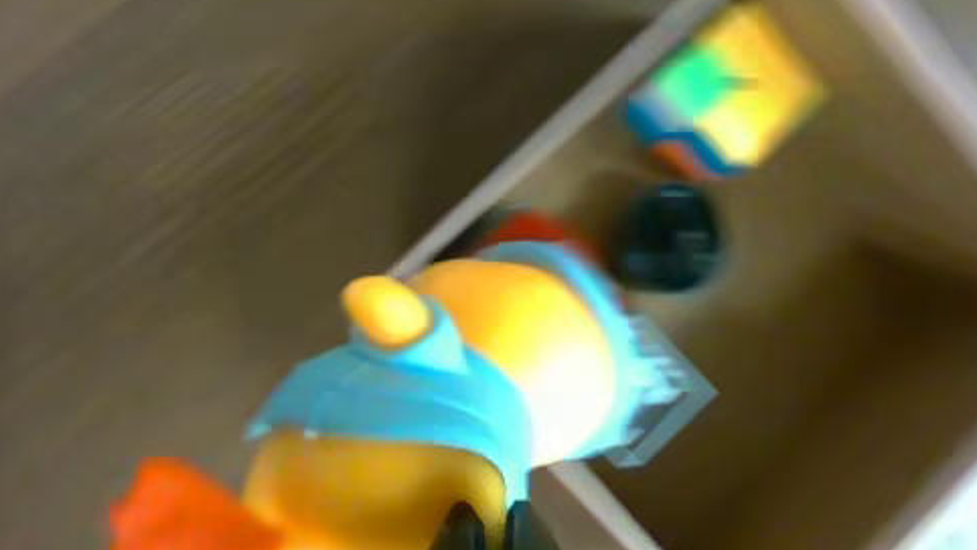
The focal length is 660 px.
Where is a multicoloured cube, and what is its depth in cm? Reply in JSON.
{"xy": [716, 108], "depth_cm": 26.1}
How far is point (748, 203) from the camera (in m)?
0.317
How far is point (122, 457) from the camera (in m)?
0.282
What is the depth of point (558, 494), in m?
0.308
